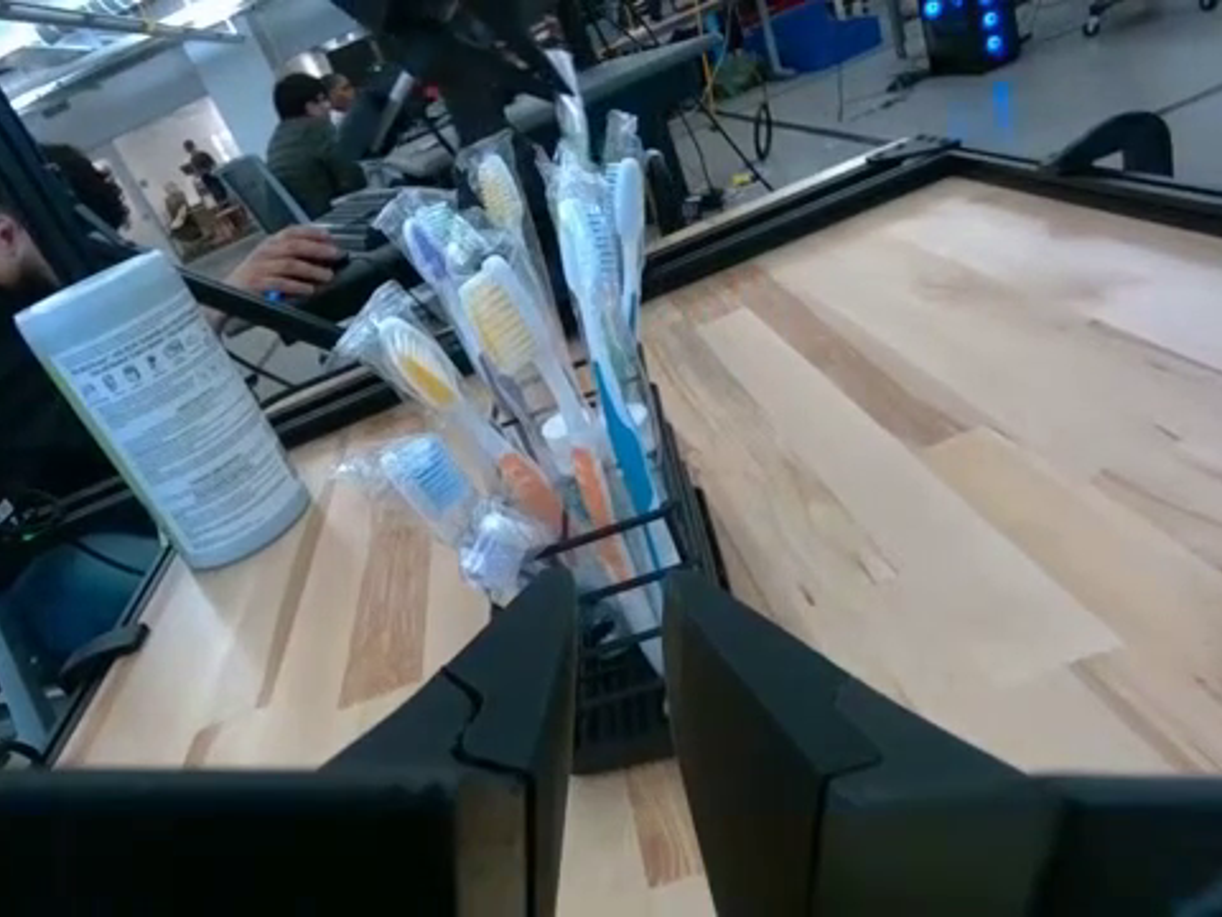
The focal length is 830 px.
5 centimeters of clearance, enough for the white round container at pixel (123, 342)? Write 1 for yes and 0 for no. 0
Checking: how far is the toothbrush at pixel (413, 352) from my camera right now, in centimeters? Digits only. 22.8
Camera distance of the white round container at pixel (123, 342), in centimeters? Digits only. 53.5
